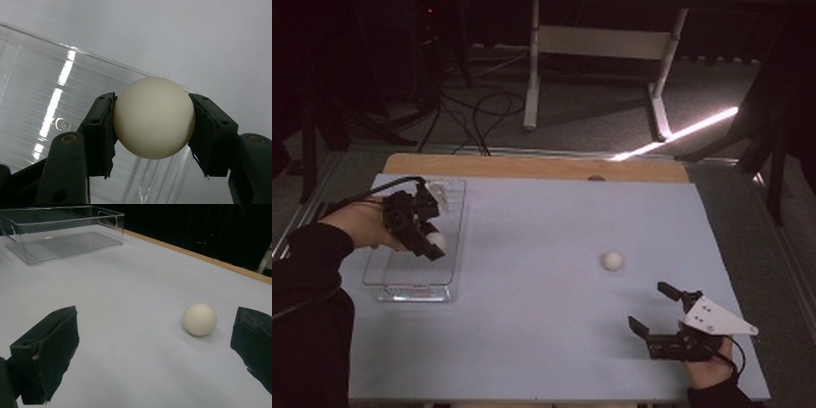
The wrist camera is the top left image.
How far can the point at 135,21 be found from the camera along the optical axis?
222 mm

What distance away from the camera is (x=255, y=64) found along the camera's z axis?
0.230m

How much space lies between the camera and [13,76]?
0.716 ft

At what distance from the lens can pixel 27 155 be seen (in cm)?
22.4

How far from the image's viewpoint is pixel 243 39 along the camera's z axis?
0.748 feet

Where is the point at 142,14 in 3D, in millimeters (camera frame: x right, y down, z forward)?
(8, -105, 222)

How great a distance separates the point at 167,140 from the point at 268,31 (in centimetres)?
24.0

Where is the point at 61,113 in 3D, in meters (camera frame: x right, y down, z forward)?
(-0.090, 0.014, 0.223)

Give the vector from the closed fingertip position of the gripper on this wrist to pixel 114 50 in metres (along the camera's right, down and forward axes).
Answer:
(-0.035, -0.070, 0.109)

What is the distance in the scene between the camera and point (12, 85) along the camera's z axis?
0.219m

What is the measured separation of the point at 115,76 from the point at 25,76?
10.8cm

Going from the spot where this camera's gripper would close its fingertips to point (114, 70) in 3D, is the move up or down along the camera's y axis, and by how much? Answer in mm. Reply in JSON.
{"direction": "up", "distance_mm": 45}

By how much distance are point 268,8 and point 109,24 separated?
0.196 m

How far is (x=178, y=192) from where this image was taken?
0.766 ft

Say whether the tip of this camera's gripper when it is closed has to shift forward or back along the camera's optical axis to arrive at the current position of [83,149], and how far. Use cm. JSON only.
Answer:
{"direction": "back", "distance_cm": 5.1}

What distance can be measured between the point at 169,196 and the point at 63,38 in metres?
0.235

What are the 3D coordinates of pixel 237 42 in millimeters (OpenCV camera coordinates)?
(125, -74, 228)

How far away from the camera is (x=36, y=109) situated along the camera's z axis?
221mm

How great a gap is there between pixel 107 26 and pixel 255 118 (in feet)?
0.710

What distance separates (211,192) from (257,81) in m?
0.153

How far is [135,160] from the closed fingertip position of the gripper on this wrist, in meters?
0.132

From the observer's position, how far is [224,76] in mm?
229
